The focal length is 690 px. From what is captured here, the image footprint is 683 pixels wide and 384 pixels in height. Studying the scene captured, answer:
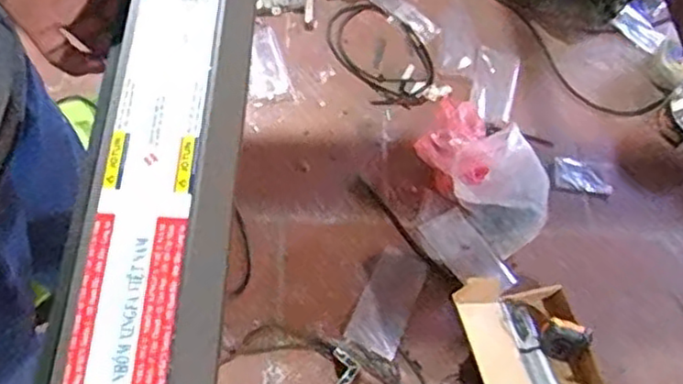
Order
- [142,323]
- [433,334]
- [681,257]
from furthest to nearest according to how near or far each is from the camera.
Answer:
[681,257], [433,334], [142,323]

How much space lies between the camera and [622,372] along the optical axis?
1.30 meters

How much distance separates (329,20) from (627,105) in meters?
0.67

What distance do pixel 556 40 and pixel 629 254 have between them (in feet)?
1.68

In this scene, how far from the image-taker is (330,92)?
1473 millimetres

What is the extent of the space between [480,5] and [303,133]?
55.1 centimetres

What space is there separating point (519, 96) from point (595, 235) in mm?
333

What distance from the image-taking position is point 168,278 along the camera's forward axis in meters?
0.34

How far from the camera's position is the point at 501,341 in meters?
1.22

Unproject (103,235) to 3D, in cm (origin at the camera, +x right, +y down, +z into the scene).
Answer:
(-11.9, 2.1, 34.0)

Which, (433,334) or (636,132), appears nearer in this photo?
(433,334)

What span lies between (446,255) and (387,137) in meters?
0.27

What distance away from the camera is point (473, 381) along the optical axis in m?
1.21

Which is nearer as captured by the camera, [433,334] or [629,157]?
[433,334]

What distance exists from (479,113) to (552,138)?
16.9cm

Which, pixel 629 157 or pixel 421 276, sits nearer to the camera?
pixel 421 276

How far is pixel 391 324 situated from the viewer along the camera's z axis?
1.26m

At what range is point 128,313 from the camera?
0.33m

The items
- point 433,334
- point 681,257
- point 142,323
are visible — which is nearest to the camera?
point 142,323

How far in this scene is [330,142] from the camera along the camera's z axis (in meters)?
1.42

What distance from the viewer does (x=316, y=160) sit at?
1397mm

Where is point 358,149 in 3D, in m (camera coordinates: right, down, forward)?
(0.031, -0.088, 1.408)

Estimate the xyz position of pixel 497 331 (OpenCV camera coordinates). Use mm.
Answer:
(261, 233, 1221)
